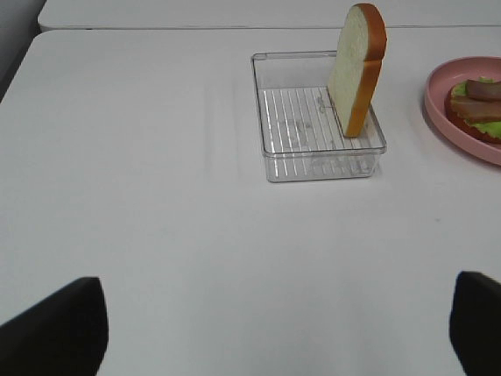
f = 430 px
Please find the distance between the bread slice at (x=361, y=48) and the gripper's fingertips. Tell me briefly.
Estimated at 400 mm.

